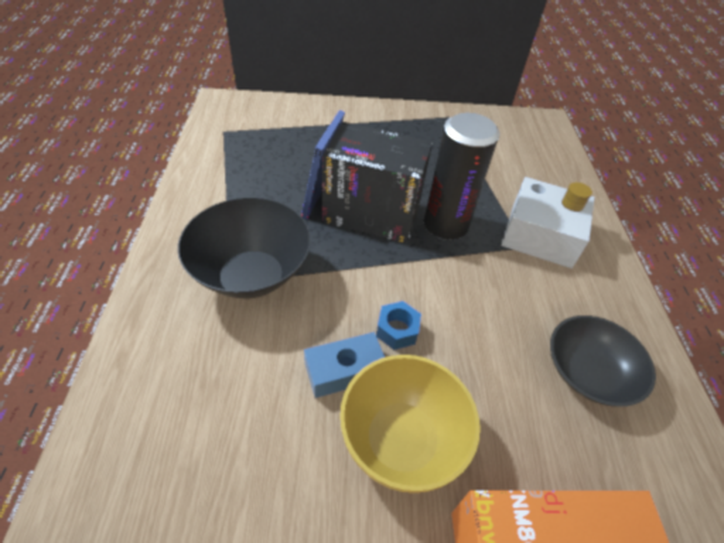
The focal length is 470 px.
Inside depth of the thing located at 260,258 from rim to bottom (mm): 49
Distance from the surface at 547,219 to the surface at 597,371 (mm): 164
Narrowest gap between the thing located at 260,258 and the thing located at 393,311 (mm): 85
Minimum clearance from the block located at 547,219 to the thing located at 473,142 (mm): 40
